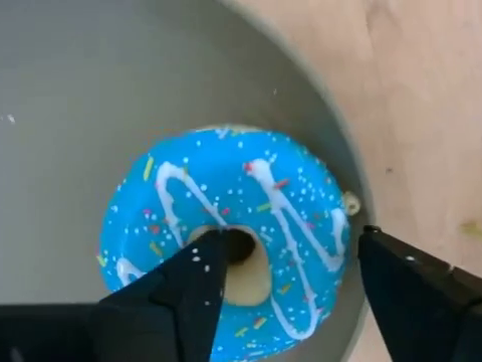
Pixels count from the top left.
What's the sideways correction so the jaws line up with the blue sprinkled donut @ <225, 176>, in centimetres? 2.2 left
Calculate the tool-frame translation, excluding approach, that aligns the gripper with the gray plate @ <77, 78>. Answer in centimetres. 7.4 left / 5.0 up
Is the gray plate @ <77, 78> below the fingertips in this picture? no
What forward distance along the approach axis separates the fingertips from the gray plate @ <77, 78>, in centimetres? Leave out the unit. 2.1
